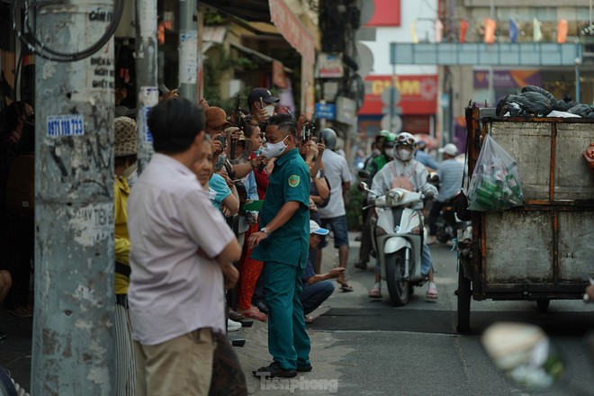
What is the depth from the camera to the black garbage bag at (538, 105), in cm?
1881.2
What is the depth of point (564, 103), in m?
19.516
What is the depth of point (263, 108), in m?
19.891
